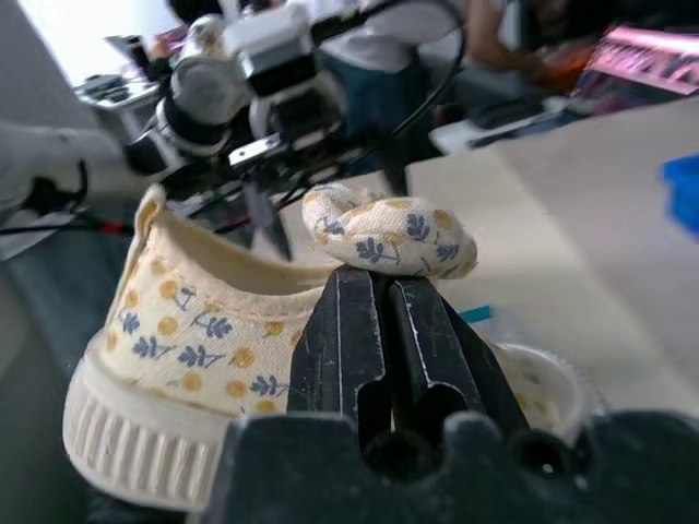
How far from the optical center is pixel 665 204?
466 millimetres

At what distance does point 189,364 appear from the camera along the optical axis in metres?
0.134

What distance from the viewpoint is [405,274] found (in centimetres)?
8.4

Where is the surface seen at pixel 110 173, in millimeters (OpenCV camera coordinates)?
(-210, -80, 384)

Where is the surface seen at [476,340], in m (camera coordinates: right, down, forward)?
(0.022, 0.013, 0.071)

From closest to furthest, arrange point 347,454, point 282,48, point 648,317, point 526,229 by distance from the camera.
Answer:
point 347,454, point 282,48, point 648,317, point 526,229

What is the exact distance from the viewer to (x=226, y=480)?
5.1cm

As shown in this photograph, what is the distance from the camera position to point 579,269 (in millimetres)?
419

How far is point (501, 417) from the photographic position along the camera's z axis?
2.66 inches

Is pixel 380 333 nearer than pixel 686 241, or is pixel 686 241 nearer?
pixel 380 333

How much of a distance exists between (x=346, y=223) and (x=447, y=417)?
4.2cm

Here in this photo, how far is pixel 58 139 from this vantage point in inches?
13.81

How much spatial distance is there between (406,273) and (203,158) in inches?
15.02

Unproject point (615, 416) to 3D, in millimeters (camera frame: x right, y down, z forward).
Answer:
(39, 22, 61)

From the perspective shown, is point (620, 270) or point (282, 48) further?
point (620, 270)

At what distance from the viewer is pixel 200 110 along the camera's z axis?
38.0 centimetres

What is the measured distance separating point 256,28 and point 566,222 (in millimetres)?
399

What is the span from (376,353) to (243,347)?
0.073 m

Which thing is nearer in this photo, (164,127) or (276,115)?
(276,115)

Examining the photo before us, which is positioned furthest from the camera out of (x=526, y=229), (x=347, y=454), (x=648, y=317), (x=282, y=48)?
(x=526, y=229)

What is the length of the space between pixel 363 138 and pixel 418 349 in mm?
259

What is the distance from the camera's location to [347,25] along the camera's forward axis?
276 mm

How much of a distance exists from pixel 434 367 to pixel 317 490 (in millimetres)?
24
